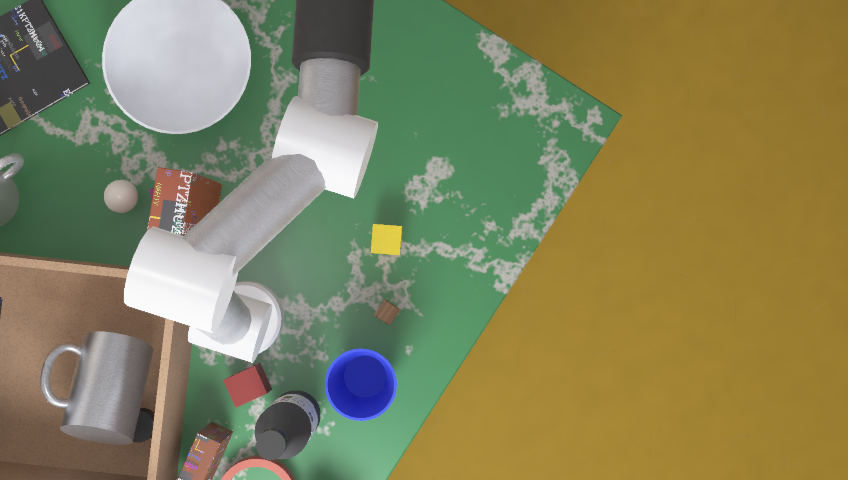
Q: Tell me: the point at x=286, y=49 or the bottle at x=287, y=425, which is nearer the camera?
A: bottle at x=287, y=425
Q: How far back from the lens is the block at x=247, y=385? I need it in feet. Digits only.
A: 4.4
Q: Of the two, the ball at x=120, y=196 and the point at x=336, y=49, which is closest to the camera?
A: point at x=336, y=49
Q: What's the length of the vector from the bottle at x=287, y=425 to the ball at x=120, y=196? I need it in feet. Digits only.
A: 1.2
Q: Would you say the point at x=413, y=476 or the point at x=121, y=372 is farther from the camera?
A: point at x=413, y=476
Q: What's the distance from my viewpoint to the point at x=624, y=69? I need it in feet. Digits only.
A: 6.6
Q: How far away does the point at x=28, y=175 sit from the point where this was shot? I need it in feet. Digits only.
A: 4.6
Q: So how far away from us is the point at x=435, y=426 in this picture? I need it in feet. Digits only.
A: 6.6
